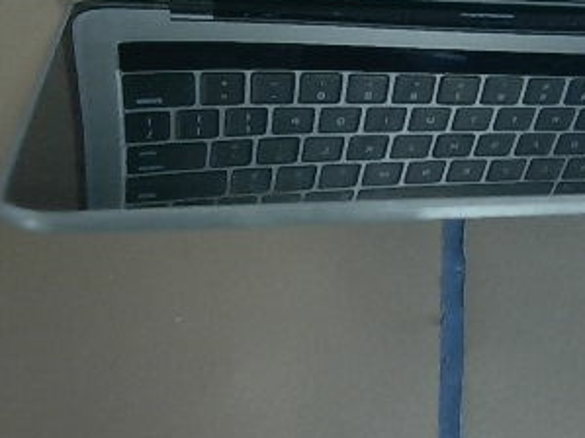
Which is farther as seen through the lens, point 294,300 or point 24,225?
point 294,300

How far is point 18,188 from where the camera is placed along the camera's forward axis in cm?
14.2

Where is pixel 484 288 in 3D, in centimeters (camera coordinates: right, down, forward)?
(7.8, 2.8, 36.7)

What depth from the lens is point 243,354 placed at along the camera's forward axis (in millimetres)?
353

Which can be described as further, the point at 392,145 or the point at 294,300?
the point at 294,300

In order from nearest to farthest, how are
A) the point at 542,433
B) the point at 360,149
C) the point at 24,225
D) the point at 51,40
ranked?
the point at 24,225 < the point at 360,149 < the point at 51,40 < the point at 542,433

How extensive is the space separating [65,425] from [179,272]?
0.222 feet

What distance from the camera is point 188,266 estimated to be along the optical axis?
34.5cm

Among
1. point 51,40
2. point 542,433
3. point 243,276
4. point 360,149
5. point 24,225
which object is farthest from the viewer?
point 542,433

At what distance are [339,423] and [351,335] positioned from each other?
35 mm

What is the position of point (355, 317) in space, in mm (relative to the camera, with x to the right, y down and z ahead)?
(25, 39, 359)

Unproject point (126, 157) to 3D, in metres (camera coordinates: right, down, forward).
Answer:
(-0.032, -0.012, 0.182)

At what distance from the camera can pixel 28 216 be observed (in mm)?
132

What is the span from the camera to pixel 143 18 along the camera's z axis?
317mm

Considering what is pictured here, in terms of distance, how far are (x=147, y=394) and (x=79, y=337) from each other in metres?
0.033

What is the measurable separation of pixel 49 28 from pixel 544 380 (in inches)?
9.40

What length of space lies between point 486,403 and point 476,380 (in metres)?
0.011

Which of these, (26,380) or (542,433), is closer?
(26,380)

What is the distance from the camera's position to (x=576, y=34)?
13.73 inches

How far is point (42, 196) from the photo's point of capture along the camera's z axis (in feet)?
0.461

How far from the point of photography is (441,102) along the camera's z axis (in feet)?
0.828

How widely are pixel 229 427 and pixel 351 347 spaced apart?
5.5 cm

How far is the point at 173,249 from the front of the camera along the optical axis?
0.344 m
